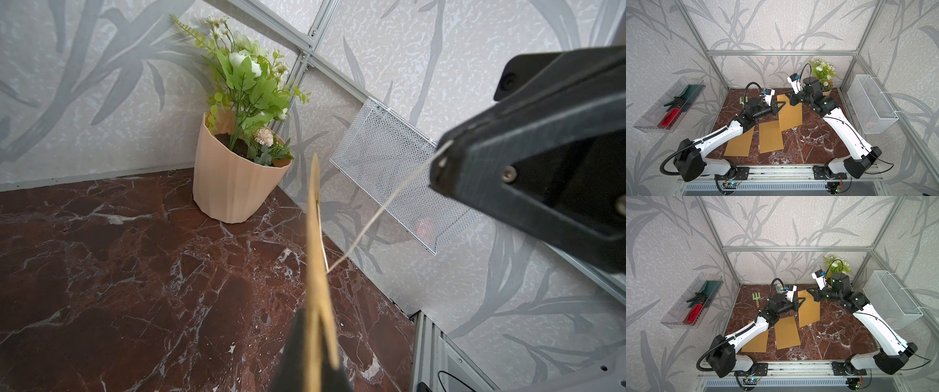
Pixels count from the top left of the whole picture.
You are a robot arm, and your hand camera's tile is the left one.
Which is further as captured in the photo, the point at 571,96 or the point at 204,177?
the point at 204,177

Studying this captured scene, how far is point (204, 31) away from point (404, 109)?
1.637 feet

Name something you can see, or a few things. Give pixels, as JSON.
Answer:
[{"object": "string", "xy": [382, 209]}]

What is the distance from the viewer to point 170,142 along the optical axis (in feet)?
1.776

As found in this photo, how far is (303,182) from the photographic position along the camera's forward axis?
2.604ft

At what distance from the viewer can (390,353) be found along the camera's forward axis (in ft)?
1.641

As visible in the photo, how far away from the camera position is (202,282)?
394 mm

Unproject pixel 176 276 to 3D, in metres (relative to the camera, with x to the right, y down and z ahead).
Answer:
(-0.233, 0.131, 0.379)

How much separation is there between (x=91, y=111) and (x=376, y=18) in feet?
2.196

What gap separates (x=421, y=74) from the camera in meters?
0.562

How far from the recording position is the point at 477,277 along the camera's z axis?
0.582m

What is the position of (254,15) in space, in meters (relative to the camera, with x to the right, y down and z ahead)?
(-0.119, -0.350, 0.457)

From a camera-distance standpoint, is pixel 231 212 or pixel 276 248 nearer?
pixel 231 212

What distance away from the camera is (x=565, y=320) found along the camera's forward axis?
20.09 inches

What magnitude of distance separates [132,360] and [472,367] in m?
0.794

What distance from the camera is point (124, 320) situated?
30.3 centimetres

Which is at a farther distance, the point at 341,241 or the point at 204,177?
the point at 341,241

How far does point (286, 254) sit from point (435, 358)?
45.1 cm
